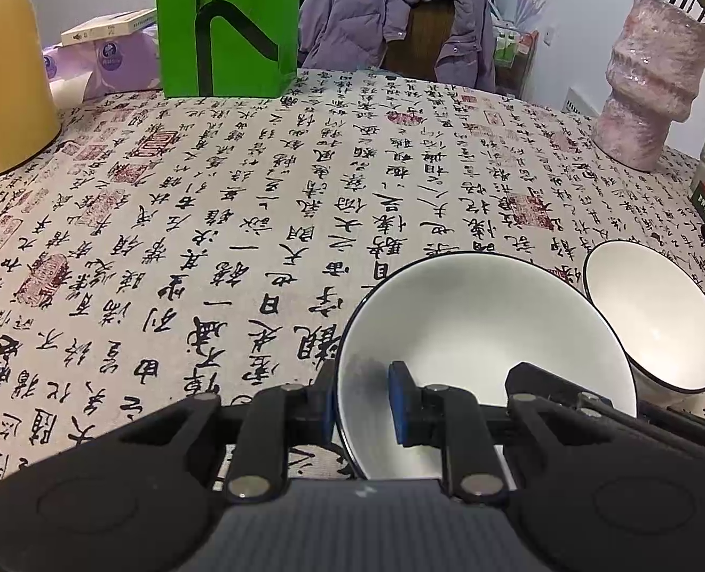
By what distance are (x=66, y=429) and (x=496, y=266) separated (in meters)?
0.245

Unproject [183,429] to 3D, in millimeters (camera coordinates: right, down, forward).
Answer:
(-37, 31, 77)

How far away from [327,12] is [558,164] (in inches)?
34.02

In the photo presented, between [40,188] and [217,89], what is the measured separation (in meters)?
0.266

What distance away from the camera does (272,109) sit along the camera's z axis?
433mm

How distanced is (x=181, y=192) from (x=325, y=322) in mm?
189

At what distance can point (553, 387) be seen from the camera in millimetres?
145

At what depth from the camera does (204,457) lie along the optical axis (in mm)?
77

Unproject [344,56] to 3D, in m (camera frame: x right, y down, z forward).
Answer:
(-0.027, -0.638, 0.983)

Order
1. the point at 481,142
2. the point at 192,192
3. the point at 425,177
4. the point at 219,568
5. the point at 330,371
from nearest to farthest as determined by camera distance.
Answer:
the point at 219,568 < the point at 330,371 < the point at 192,192 < the point at 425,177 < the point at 481,142

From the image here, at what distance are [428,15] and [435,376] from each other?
109.6 cm

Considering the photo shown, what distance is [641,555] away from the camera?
0.035 m

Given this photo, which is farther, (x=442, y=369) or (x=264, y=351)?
(x=264, y=351)

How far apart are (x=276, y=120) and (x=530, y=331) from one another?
371 mm

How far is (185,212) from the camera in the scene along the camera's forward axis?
305 mm

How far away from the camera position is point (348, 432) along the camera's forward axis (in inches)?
4.60

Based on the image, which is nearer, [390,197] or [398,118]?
[390,197]

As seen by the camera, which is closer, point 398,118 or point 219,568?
point 219,568

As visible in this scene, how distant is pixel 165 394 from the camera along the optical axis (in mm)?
201

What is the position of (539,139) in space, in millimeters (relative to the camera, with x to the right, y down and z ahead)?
(243, -190, 454)

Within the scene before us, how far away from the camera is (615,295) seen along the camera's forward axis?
0.233 m

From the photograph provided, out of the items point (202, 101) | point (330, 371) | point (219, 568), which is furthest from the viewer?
point (202, 101)

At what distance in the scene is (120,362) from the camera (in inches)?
8.26
